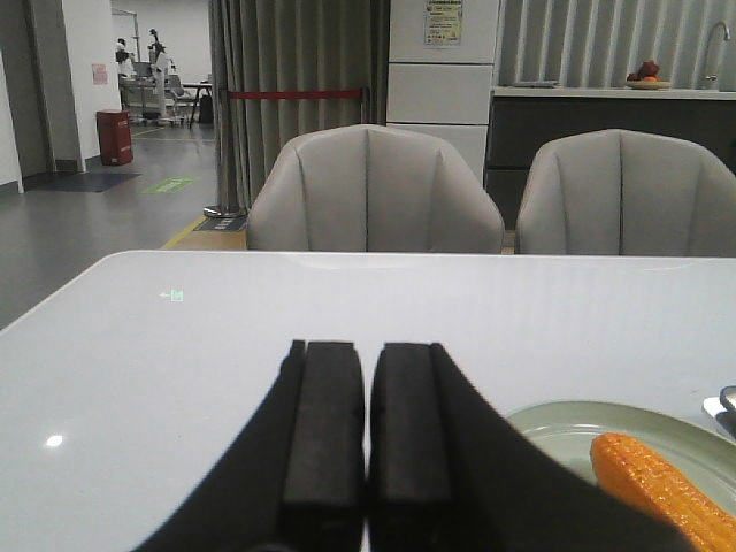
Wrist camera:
Which object has the greater depth, the spot at pixel [680, 429] or the spot at pixel [171, 373]? Answer in a sentence. Of the spot at pixel [680, 429] and the spot at pixel [171, 373], the one farther from the camera is the spot at pixel [171, 373].
What is the depth value of the spot at pixel [156, 500] (m)? Answer in a sentence. The spot at pixel [156, 500] sits 0.373 metres from the camera.
is the spot at pixel [299, 352] behind the spot at pixel [510, 323] depth-wise
Return a boolean. False
Between the spot at pixel [35, 358] and the spot at pixel [370, 534], what's closest to the camera? Answer in a sentence. Out of the spot at pixel [35, 358] and the spot at pixel [370, 534], closest to the camera is the spot at pixel [370, 534].
How far apart are the spot at pixel [680, 429] and the spot at pixel [171, 373] in real space, point to point (m)? Answer in a sentence. The distance from the spot at pixel [680, 429] to the spot at pixel [171, 373] is 0.426 metres.
